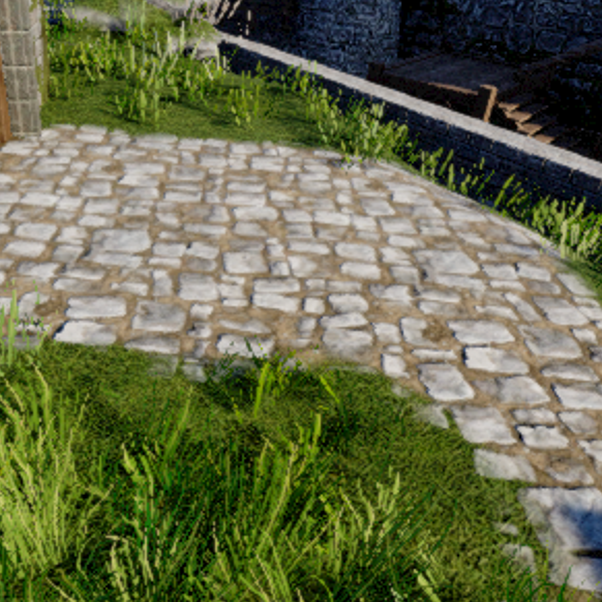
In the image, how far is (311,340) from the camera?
4.69 meters

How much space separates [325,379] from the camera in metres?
4.09

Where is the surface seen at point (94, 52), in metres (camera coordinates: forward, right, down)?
(10.32, -3.31, -3.85)

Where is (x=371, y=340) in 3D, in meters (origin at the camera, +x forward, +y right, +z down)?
(4.74, 0.45, 0.30)

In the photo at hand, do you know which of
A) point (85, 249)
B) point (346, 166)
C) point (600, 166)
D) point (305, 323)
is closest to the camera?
point (305, 323)

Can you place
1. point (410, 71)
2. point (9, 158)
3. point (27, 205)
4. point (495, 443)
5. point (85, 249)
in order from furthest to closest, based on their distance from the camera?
point (410, 71)
point (9, 158)
point (27, 205)
point (85, 249)
point (495, 443)

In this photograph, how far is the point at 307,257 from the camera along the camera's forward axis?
570 cm

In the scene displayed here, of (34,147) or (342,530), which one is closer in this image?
(342,530)

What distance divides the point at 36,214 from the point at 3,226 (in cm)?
36

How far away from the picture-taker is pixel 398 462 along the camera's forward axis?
12.4ft

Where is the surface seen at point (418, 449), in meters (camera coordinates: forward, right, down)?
(3.75, 0.62, 0.84)

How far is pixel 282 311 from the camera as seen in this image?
501 cm

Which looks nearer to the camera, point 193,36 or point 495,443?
point 495,443

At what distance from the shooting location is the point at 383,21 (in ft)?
69.4

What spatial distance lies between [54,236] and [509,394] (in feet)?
12.3

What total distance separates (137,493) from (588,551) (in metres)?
2.22

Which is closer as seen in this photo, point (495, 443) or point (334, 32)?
point (495, 443)

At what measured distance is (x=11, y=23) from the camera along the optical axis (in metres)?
6.84

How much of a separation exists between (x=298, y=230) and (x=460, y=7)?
1825cm

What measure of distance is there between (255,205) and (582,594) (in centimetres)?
436

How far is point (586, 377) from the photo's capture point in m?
4.69

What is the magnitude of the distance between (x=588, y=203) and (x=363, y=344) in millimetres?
4950

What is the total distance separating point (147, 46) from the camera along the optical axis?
1179cm
